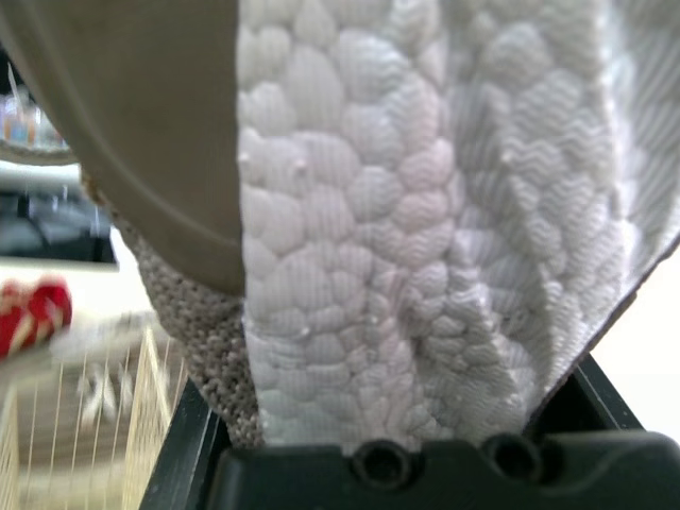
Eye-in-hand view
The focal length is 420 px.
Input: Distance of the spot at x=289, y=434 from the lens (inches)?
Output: About 3 in
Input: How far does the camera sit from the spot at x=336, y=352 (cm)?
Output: About 7 cm
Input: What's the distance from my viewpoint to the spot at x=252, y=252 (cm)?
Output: About 6 cm
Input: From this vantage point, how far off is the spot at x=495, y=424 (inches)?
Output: About 3 in
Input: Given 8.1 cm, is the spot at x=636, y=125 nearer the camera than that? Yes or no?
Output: Yes
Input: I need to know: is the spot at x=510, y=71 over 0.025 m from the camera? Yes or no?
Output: Yes
